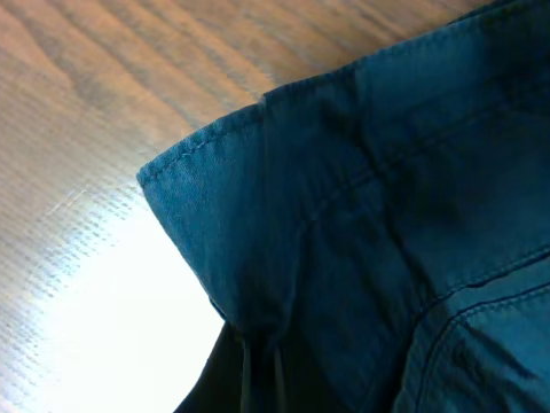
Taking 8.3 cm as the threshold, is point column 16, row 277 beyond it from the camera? Yep
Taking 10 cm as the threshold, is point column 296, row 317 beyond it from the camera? Yep
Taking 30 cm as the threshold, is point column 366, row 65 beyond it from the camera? Nope
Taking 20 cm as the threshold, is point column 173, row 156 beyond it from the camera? Nope
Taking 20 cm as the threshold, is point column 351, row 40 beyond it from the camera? Nope
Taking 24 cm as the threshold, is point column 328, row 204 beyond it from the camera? Nope
